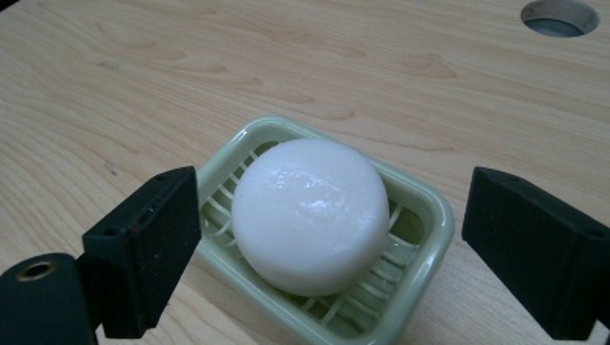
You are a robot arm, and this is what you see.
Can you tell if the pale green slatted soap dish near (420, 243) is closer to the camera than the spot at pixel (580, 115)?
Yes.
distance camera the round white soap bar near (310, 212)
About 12.9 centimetres.
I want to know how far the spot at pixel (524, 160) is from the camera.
About 18.7 centimetres.
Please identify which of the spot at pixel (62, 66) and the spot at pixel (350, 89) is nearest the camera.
The spot at pixel (350, 89).
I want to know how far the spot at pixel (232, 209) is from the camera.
About 13.9 centimetres.
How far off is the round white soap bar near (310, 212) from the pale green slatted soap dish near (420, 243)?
About 5.4 centimetres.
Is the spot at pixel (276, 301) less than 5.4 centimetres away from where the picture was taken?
No.
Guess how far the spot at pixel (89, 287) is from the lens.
About 6.2 centimetres.
